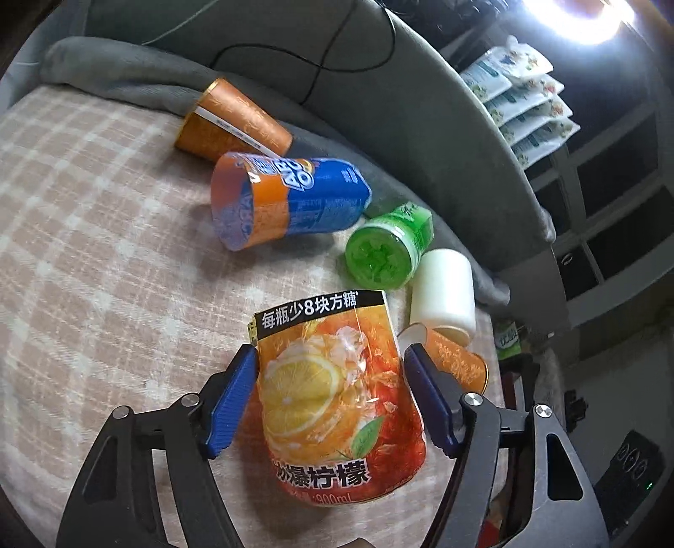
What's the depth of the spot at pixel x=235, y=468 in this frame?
4.5 inches

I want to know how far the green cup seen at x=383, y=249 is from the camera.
8.4 inches

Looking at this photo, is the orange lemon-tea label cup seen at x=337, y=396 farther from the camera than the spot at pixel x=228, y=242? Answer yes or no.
no

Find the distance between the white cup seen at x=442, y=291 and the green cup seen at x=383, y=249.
3.1 inches

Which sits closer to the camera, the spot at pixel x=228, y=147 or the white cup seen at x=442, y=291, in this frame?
the spot at pixel x=228, y=147

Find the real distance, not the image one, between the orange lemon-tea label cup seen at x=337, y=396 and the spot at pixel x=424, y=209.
10.1 inches

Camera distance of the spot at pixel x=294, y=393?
3.8 inches

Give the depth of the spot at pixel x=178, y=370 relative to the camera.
4.8 inches

